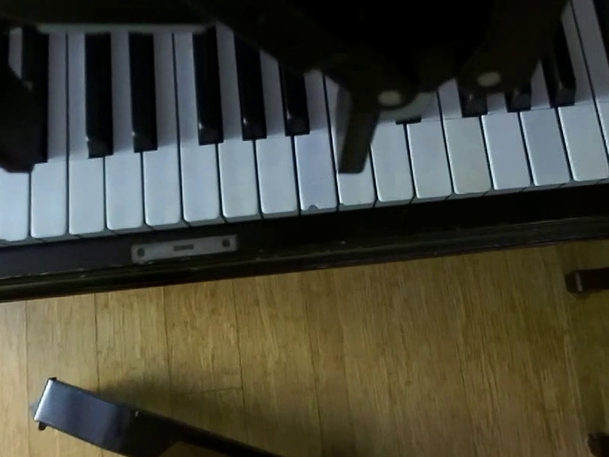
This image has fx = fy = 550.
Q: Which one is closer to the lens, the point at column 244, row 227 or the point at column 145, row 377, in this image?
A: the point at column 244, row 227
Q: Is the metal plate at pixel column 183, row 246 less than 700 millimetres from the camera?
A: yes
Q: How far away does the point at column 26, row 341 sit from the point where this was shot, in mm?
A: about 1066 millimetres
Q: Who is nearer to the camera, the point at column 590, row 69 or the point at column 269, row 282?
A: the point at column 590, row 69
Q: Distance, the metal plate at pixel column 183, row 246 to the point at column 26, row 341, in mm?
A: about 875 millimetres
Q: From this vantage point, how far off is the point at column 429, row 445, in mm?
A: about 1033 millimetres
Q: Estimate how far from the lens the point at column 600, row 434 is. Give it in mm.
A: about 1028 millimetres
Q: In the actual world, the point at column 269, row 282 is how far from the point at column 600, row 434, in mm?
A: about 666 millimetres
